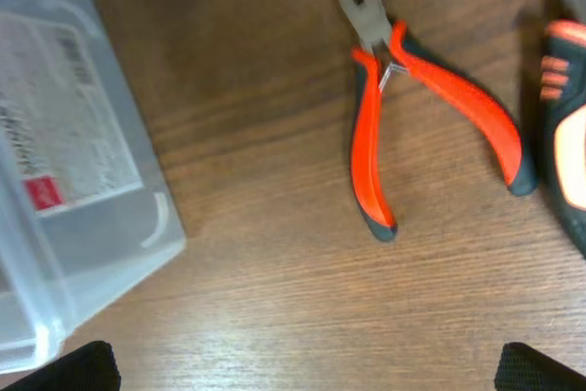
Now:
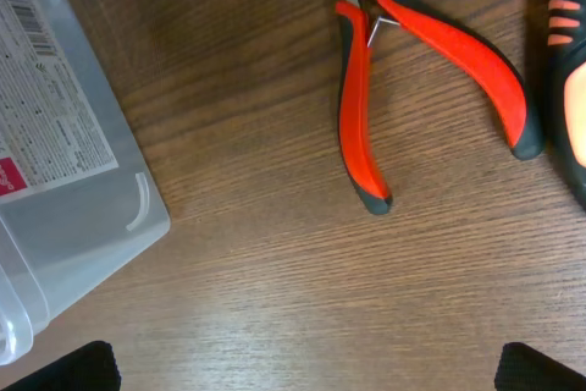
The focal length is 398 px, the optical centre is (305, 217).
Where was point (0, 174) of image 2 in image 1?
[40, 190]
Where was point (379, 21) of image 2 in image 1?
[389, 66]
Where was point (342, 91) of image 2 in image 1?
[354, 127]
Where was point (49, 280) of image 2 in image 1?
[78, 289]
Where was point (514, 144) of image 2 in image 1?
[510, 181]
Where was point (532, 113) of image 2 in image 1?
[527, 154]
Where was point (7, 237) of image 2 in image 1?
[43, 248]
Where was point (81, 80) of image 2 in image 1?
[113, 106]
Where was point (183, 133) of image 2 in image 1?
[203, 158]
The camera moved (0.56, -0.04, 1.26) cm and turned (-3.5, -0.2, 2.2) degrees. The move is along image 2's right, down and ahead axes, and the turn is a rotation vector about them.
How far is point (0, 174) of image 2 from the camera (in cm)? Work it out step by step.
Same point in image 1: (40, 190)
Lens distortion: small
With the camera's turn undone = (40, 190) rotated by (3.5, 0.2, -2.2) degrees = (39, 176)
Shift in x = 39 - 0 = 39 px
Pixels from centre = 39 - 305 = -266 px
Depth = (focal length × move right - pixels from centre × move ahead) / shift = (398 × 0.56 - (-266) × 1.26) / 39 = (222.88 - (-335.16)) / 39 = 558.04 / 39 = 14.3 cm
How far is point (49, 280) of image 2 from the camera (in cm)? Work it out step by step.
Same point in image 1: (78, 289)
Lens distortion: small
With the camera's turn undone = (78, 289) rotated by (3.5, 0.2, -2.2) degrees = (84, 273)
Shift in x = 84 - 49 = 35 px
Pixels from centre = 84 - 305 = -221 px
Depth = (focal length × move right - pixels from centre × move ahead) / shift = (398 × 0.56 - (-221) × 1.26) / 35 = (222.88 - (-278.46)) / 35 = 501.34 / 35 = 14.3 cm
